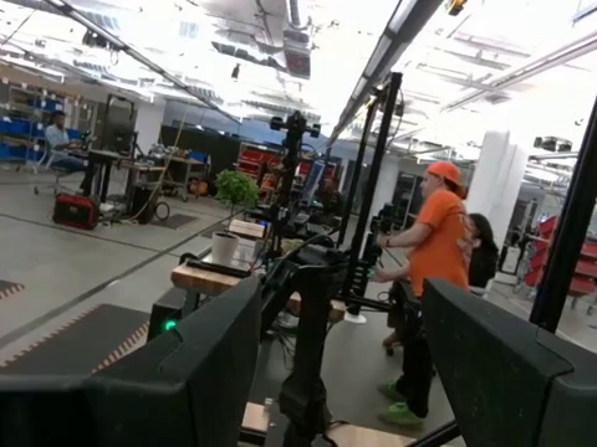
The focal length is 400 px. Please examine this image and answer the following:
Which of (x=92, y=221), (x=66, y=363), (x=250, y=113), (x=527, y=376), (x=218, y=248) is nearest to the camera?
(x=527, y=376)

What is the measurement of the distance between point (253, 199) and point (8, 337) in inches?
73.86

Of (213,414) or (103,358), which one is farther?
(103,358)

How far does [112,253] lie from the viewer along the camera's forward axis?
14.650 ft

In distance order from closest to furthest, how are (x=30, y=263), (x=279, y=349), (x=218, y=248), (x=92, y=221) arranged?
(x=218, y=248), (x=279, y=349), (x=30, y=263), (x=92, y=221)

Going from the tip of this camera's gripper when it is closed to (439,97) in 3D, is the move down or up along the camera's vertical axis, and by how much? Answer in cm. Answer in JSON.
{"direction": "up", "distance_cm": 172.3}

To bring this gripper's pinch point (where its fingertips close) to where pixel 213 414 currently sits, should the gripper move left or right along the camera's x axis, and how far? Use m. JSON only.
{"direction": "left", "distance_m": 0.027}

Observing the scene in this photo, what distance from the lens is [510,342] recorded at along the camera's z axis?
0.068m

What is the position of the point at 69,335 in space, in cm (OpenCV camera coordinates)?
(-151.8, 74.6, 268.6)

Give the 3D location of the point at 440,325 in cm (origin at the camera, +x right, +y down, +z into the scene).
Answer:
(3.3, 2.4, 9.2)

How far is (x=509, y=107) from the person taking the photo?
4821mm

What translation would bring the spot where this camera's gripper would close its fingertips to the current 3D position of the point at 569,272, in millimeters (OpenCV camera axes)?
(433, 61, 537)

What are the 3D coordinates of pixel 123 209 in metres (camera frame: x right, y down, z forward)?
(-2.461, -0.201, 5.744)

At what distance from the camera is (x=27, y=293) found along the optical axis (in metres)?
3.171

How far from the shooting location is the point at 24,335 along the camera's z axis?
258.6 centimetres

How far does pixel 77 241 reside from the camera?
4610 millimetres

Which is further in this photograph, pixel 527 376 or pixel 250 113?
pixel 250 113

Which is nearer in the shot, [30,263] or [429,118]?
[30,263]

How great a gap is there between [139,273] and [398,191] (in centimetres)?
358.6

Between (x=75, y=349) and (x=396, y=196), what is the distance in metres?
4.395

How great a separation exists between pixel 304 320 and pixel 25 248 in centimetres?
437.4

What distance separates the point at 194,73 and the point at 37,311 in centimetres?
395.4

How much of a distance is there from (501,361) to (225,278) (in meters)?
1.794

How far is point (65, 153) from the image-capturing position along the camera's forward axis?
5.820m

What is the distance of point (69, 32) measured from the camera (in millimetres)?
5482

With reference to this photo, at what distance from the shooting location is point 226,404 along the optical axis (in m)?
0.074

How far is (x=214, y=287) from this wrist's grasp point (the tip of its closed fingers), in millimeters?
1703
